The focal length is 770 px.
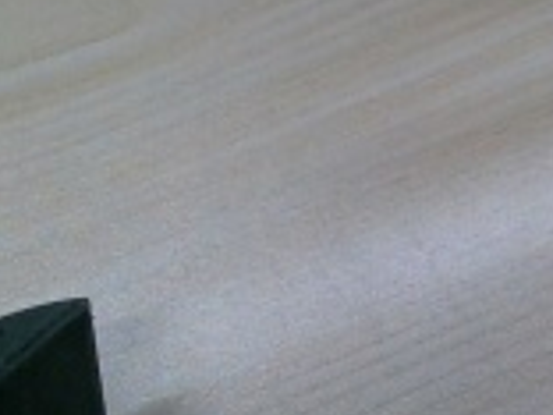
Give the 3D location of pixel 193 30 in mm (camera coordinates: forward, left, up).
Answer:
(139, 13, 30)

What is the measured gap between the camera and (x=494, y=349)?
0.332ft

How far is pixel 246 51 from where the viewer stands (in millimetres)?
135

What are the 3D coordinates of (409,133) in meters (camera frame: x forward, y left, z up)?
(0.122, -0.021, 0.012)

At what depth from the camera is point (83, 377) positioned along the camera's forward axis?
85 mm

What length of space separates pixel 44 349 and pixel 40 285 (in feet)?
0.13

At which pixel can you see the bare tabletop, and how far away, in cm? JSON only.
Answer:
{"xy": [402, 133], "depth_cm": 12.2}

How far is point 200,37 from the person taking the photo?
13.8cm

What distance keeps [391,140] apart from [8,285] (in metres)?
0.06

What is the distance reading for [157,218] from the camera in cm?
12.1

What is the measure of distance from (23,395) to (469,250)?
0.06 meters

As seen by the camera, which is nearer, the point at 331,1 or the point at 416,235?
the point at 416,235

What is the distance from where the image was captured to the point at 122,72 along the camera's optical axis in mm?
136

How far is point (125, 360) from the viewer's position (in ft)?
0.36

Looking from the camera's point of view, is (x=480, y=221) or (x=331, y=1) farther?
(x=331, y=1)

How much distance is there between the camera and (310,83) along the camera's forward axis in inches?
5.11

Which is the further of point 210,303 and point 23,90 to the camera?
point 23,90

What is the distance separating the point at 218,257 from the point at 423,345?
1.30 inches
